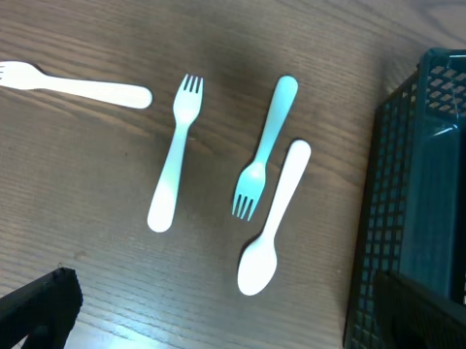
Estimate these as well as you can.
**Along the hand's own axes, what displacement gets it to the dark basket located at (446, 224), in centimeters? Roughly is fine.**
23 centimeters right, 12 centimeters down and 20 centimeters forward.

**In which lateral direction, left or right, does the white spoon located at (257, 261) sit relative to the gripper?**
Right.

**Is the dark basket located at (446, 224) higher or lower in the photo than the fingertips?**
Higher.

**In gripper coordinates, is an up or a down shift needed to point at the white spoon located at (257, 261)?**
Down.

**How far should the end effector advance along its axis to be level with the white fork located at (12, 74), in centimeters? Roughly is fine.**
24 centimeters.

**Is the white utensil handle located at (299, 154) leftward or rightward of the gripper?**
Right.

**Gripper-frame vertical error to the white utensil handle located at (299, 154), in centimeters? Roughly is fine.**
5 centimeters down.

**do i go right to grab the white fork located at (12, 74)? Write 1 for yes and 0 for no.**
0

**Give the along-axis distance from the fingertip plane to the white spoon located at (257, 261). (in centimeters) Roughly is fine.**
16 centimeters.

